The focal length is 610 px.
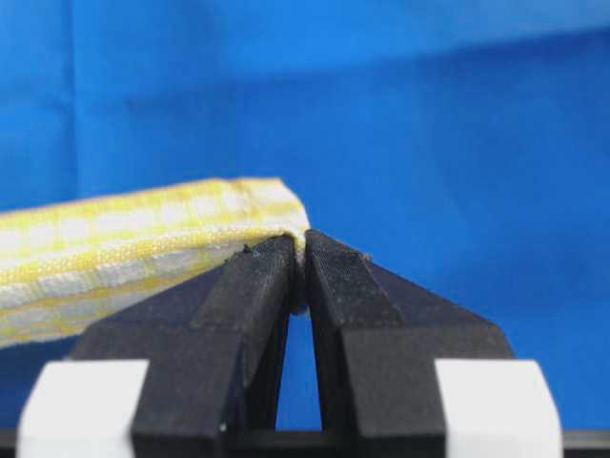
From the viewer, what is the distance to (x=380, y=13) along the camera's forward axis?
12.44 inches

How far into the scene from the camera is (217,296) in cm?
10.8

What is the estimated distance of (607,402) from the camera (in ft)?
0.712

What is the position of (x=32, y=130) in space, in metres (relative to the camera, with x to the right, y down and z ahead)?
(-0.118, -0.043, 0.273)

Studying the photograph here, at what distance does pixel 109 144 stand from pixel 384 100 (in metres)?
0.129

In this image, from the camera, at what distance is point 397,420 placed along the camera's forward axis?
2.92 inches

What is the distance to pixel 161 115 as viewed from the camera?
0.280 m

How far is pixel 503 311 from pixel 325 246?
0.120m

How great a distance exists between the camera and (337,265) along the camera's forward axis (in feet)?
0.421

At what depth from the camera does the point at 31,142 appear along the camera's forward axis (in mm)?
269

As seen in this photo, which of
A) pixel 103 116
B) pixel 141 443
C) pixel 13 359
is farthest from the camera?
pixel 103 116

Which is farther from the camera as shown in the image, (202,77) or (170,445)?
(202,77)

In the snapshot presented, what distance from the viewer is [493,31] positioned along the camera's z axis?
1.018 feet

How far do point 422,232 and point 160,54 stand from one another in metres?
0.155

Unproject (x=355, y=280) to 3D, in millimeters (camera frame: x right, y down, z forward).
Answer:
(12, 11, 118)

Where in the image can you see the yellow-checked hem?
[144,248]

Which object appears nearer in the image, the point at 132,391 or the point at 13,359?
the point at 132,391

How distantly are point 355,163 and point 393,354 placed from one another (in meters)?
0.188
